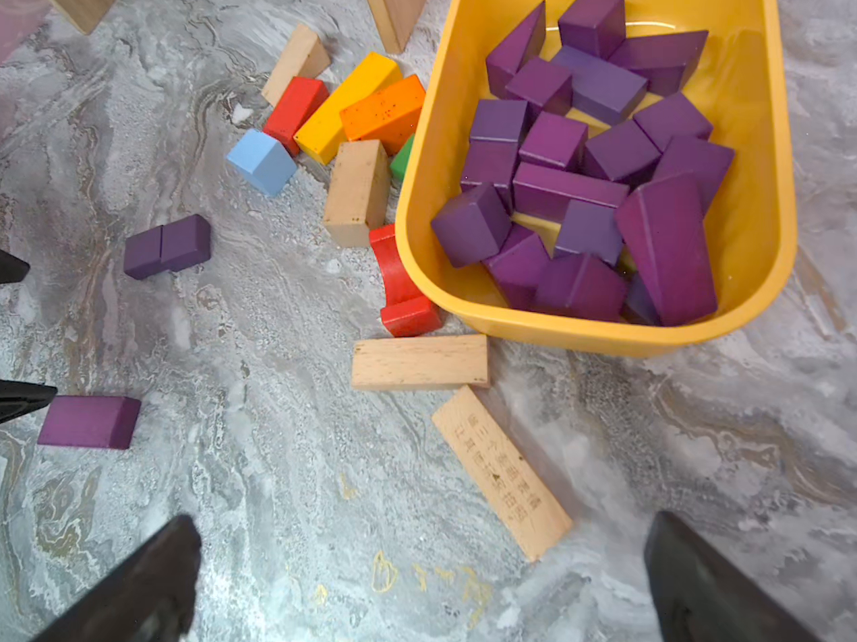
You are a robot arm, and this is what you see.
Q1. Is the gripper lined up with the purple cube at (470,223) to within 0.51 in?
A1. No.

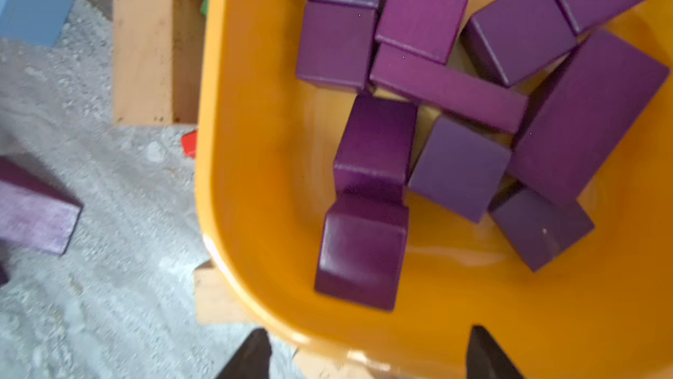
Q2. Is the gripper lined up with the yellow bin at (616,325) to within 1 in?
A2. No.

